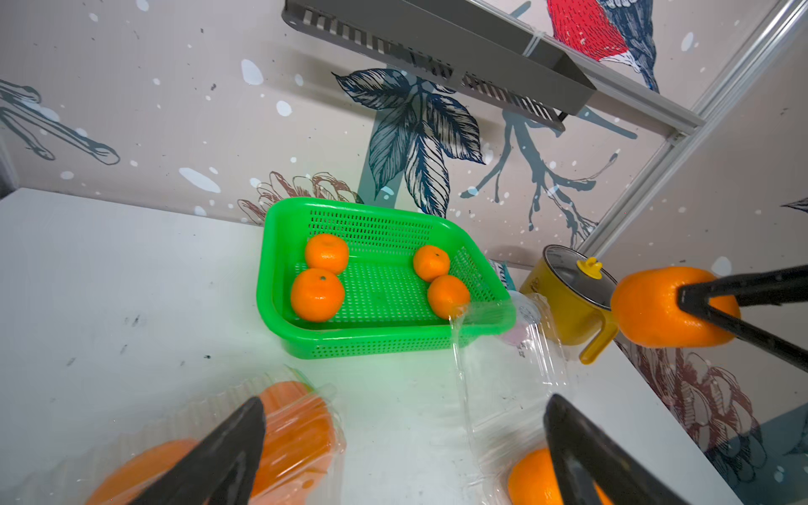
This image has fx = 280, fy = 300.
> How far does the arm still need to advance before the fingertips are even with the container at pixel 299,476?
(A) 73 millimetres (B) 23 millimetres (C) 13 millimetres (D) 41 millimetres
D
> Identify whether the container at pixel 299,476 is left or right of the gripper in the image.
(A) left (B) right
A
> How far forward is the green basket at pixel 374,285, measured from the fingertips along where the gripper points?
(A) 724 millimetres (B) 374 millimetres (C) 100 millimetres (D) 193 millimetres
B
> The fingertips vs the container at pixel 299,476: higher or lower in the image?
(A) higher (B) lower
A
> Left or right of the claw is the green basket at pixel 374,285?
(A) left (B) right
A
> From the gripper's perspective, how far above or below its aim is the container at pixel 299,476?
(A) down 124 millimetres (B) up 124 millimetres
A
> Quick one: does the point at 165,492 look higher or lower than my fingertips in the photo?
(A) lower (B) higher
A
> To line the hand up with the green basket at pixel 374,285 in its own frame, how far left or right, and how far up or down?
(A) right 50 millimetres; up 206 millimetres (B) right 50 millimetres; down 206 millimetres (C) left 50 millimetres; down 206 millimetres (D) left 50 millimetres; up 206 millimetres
C
